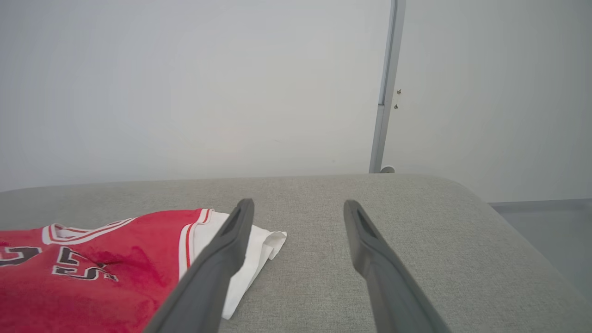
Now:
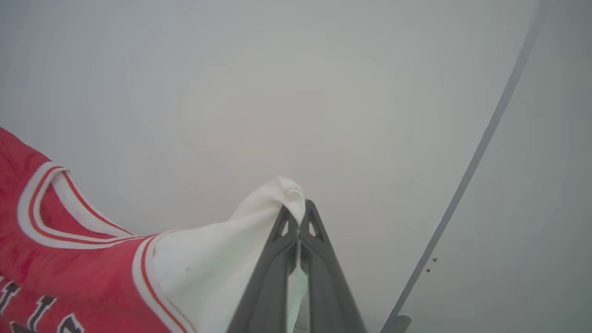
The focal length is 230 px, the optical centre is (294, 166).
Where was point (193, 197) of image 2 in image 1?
[169, 78]
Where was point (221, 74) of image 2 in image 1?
out of view
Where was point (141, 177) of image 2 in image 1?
[114, 71]
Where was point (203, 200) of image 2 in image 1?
[180, 77]
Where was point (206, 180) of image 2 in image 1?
[176, 52]
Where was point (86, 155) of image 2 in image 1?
[54, 64]
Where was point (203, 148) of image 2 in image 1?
[164, 16]
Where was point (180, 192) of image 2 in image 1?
[155, 76]
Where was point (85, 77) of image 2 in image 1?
out of view
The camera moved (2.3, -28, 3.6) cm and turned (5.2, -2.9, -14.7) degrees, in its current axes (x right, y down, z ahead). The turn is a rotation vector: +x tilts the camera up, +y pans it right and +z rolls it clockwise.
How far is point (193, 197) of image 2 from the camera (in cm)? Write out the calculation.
In image 1: (169, 78)
Lens distortion: small
Corrected for the turn = (169, 78) rotated by (-5.2, 2.9, 14.7) degrees = (210, 77)
Disparity in y = 77 − 197 = -120 px
Pixels from centre = 77 − 166 = -89 px
Depth = (focal length × move down − pixels from centre × move ahead) ÷ disparity = (230 × (-28) − (-89) × 3.6) ÷ (-120) = (-6440 − (-320.4)) ÷ (-120) = -6119.6 ÷ (-120) = 51.0 cm
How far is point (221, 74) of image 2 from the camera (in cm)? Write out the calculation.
In image 1: out of view, so can't triangulate
Depth ≈ 41.8 cm
